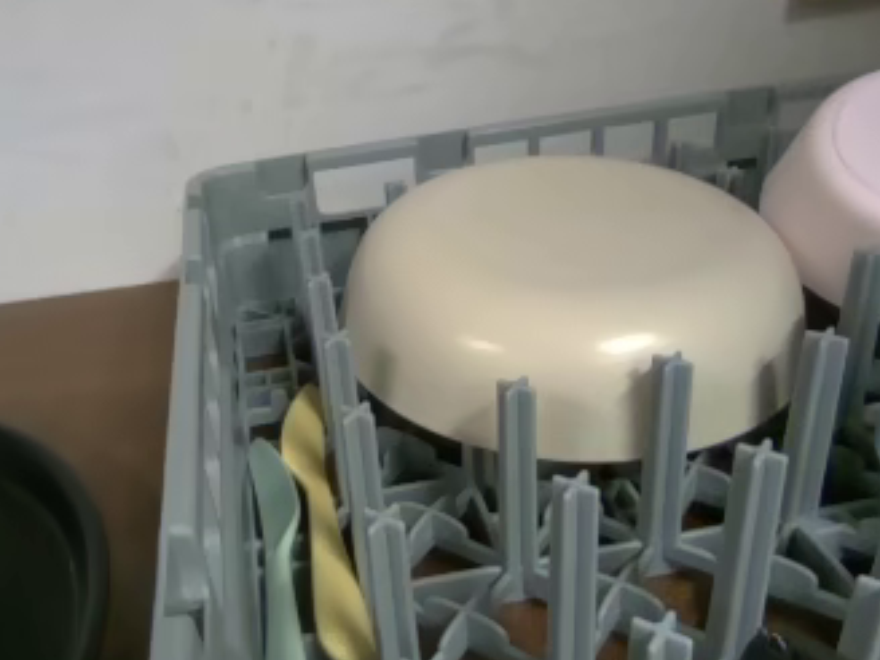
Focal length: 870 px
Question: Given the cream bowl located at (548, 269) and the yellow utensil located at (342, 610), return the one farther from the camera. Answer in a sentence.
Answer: My answer is the cream bowl.

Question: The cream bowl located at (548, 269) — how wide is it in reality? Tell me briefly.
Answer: Around 0.178 m, I'd say.

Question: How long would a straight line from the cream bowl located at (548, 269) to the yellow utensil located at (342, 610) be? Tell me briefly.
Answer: Best guess: 0.151 m.

